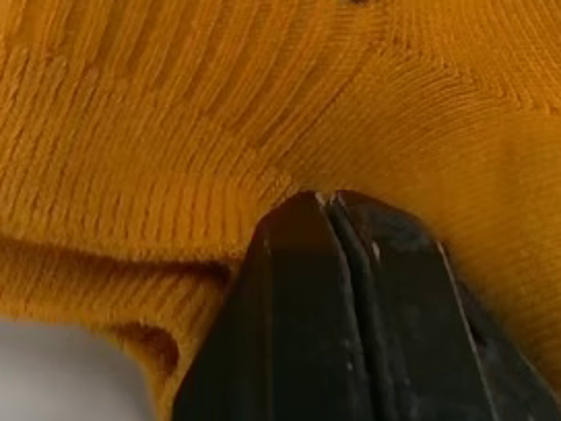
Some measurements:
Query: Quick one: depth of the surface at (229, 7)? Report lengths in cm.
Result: 9.1 centimetres
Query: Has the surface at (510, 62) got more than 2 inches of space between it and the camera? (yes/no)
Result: Yes
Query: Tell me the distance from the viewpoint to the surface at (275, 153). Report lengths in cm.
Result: 9.8 centimetres
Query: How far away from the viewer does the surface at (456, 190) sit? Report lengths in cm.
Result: 9.7 centimetres
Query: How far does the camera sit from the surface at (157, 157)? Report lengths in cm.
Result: 9.0 centimetres
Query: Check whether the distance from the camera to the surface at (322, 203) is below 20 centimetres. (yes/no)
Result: Yes
